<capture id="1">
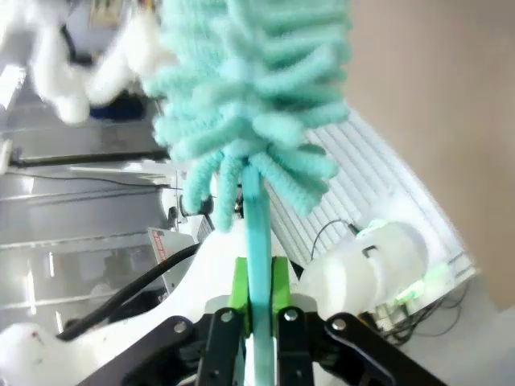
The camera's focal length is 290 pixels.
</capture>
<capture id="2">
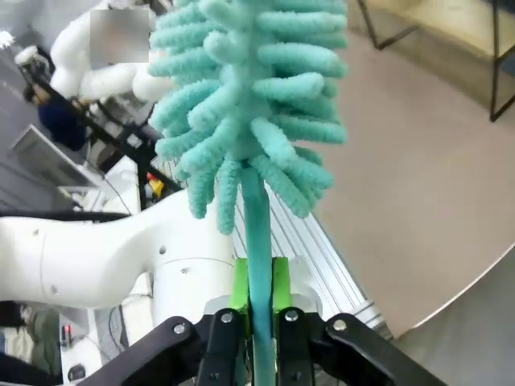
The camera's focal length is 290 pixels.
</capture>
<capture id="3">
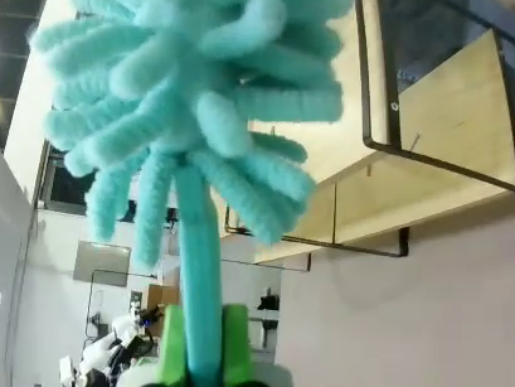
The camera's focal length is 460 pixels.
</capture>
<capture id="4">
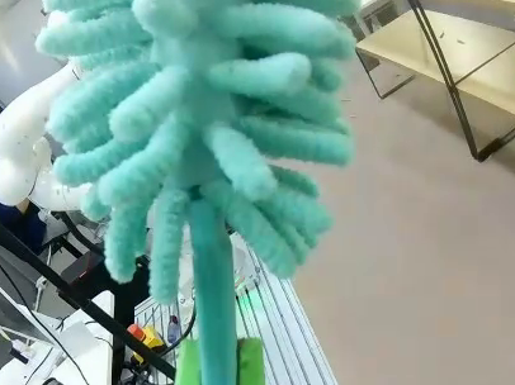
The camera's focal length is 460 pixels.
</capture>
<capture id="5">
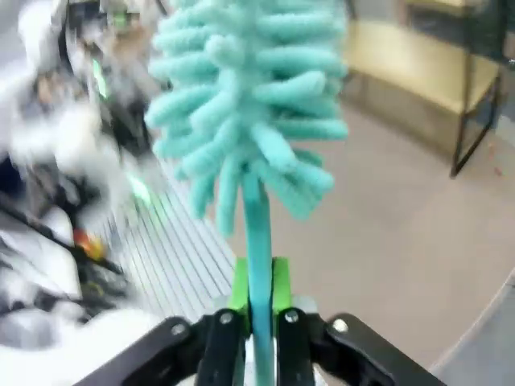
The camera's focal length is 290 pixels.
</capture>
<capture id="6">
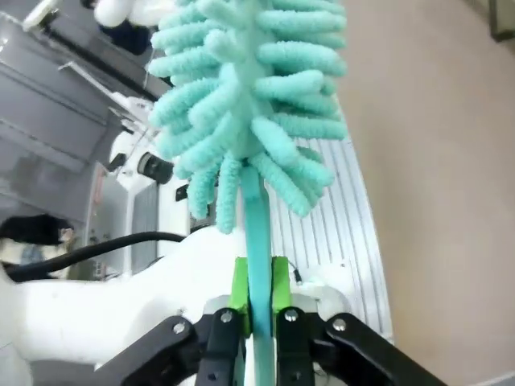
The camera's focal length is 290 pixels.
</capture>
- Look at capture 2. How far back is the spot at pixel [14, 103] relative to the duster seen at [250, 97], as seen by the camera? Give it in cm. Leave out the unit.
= 237
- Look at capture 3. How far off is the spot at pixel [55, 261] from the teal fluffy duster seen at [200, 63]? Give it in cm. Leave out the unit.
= 583
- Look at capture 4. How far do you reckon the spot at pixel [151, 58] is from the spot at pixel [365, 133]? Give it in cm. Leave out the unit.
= 102
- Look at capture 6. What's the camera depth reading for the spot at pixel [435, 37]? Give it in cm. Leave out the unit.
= 51
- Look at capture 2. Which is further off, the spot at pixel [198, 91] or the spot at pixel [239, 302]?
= spot at pixel [239, 302]
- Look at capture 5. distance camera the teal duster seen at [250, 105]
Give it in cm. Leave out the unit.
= 9
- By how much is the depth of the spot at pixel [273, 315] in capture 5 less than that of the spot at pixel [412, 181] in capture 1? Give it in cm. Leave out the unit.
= 39
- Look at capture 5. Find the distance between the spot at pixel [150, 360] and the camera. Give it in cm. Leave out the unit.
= 8
